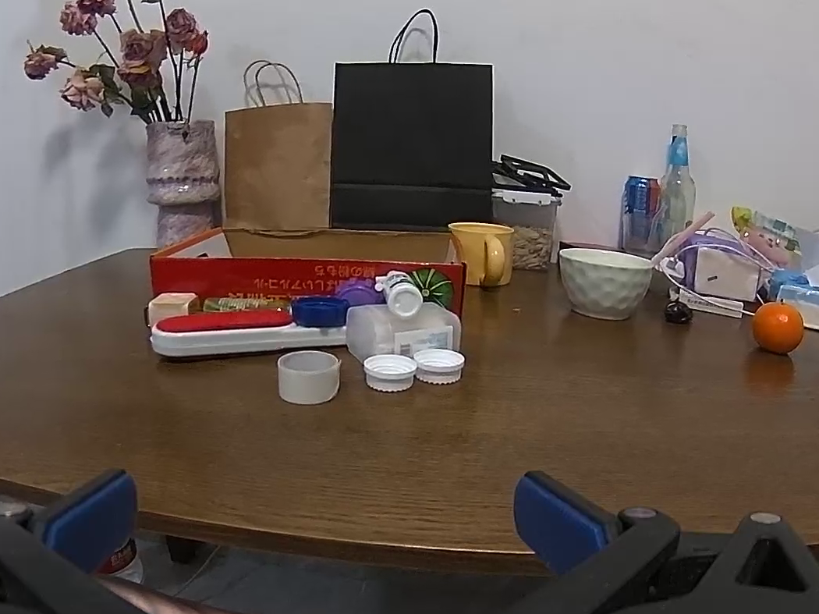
Input: Moving the white cup-like cap @ (x=306, y=372) and the yellow mug @ (x=483, y=245) only sideways so that one eclipses the other as seen from the camera, which does the eclipsing, the yellow mug @ (x=483, y=245) or the white cup-like cap @ (x=306, y=372)?
Output: the white cup-like cap
Input: If a box is put right beside the white cup-like cap @ (x=306, y=372) on its right-hand side in the picture, is it horizontally closer to the yellow mug @ (x=483, y=245) than the white cup-like cap @ (x=306, y=372) is?
Output: yes
Input: To drag the red cardboard box @ (x=219, y=263) toward the middle of the image, which side of it do you hold, right or left?
Output: right
Input: With a gradient filter shading the upper part of the frame, which of the yellow mug @ (x=483, y=245) or the white cup-like cap @ (x=306, y=372) receives heavier shading?
Output: the yellow mug
Input: If I tell you to grab whichever is farther left in the image, which do you take, the yellow mug @ (x=483, y=245) or the white cup-like cap @ (x=306, y=372)?
Output: the white cup-like cap
Input: If I add a logo on one half, which half keeps it off the white bowl @ (x=605, y=284), left or right?
Output: left
